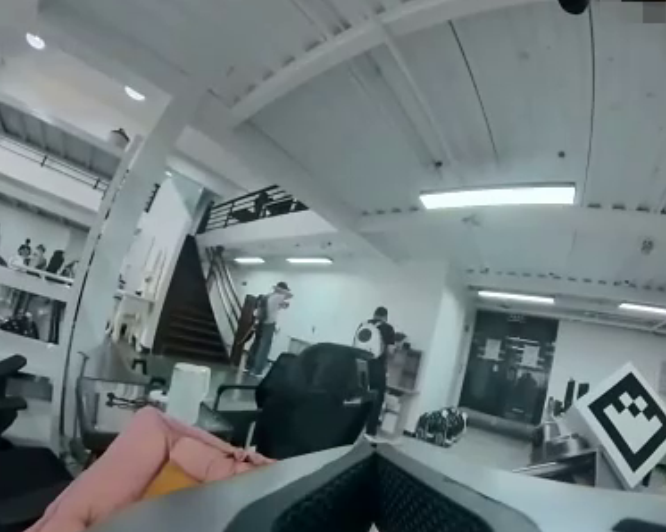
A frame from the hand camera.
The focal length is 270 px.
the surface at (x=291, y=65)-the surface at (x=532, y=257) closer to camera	surface at (x=291, y=65)
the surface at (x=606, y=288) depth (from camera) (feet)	9.6
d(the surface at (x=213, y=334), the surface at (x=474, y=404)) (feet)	18.1
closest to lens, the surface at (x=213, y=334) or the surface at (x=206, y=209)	surface at (x=213, y=334)
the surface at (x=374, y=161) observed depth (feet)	8.6
